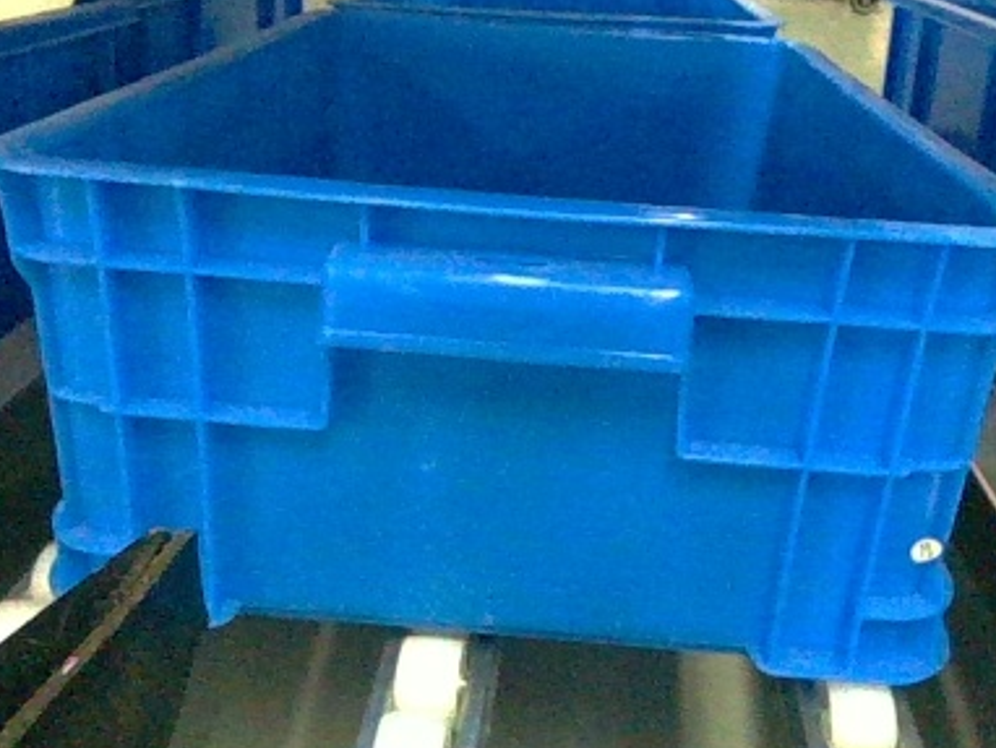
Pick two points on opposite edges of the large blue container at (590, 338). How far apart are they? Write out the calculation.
Physical size: about 29.7 cm
Endpoints: (32, 284), (993, 377)
Size in the image = sqrt((993 - 32)^2 + (377 - 284)^2) = 965 px
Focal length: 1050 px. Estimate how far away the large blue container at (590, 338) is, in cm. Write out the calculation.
Depth = focal length * physical size / size in the image = 1050 * 29.7 / 965 = 32.3 cm
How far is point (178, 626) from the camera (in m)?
0.10
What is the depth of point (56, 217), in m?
0.31
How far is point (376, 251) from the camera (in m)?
0.30
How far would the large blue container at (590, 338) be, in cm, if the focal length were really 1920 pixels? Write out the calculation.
Depth = focal length * physical size / size in the image = 1920 * 29.7 / 965 = 59.1 cm
